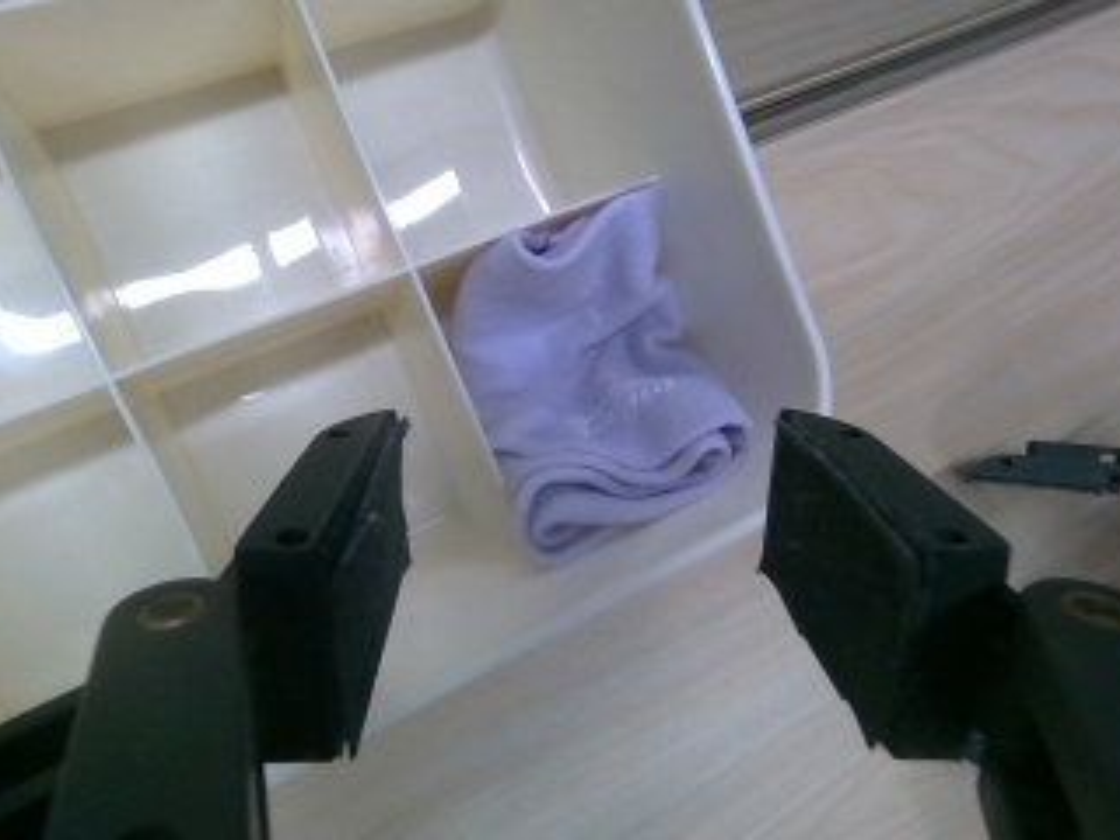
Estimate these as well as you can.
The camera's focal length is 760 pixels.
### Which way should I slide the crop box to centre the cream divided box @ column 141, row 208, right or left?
Left.

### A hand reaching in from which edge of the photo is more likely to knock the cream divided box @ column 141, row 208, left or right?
Left.

